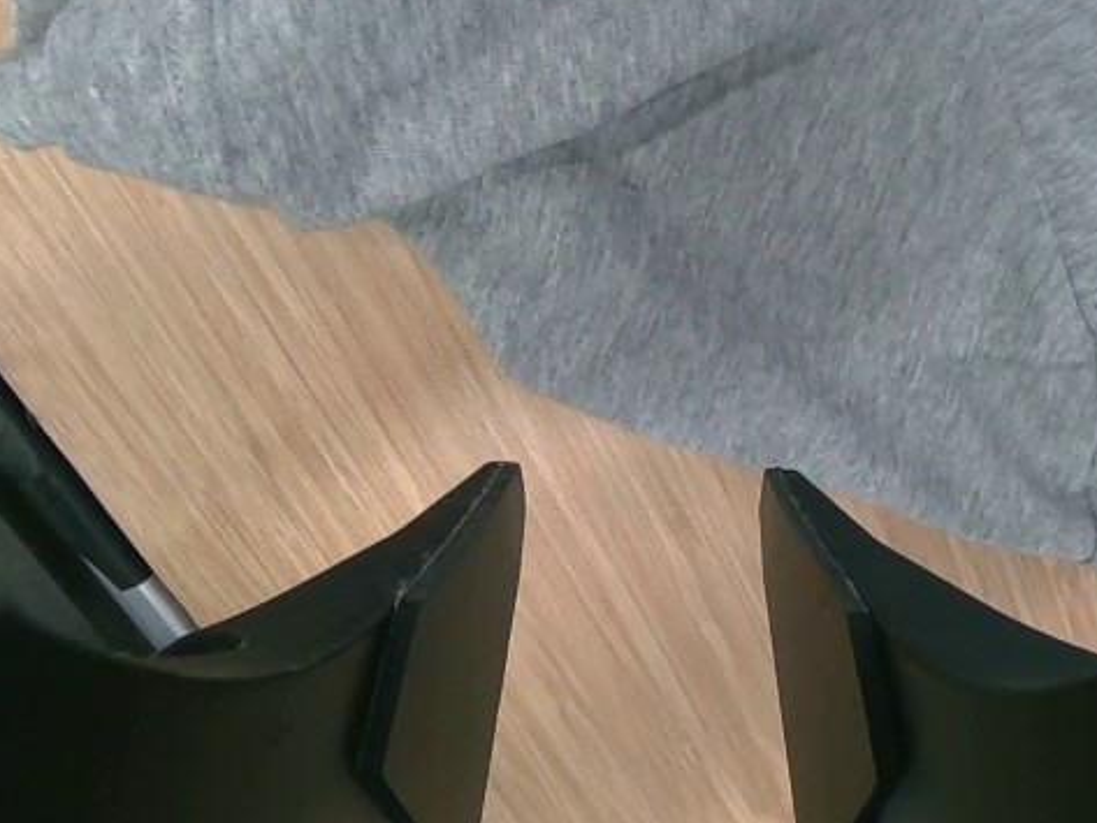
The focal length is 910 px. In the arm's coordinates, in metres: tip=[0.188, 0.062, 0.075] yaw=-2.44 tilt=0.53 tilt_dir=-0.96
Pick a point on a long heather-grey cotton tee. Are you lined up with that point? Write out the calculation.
Long heather-grey cotton tee: at (931, 165)
Where the gripper would land: (627, 377)
Gap right in the picture ~ 0.066 m
Gap up in the picture ~ 0.045 m
Picture right, in the arm's axes = (cos(yaw), sin(yaw)) = (cos(-2.44), sin(-2.44)) = (-0.764, -0.645)
Picture up, in the arm's axes = (-sin(yaw), cos(yaw)) = (0.645, -0.764)
Move = gap right * picture right + gap up * picture up = 0.066 * (-0.764, -0.645) + 0.045 * (0.645, -0.764) = (-0.021, -0.077) m
New position = tip + move = (0.188, 0.062) + (-0.021, -0.077) = (0.167, -0.015) m
Distance to move = sqrt((-0.021)**2 + (-0.077)**2) = 0.080 m
Lined up (within 0.02 m)? 0.080 >= 0.02, so no
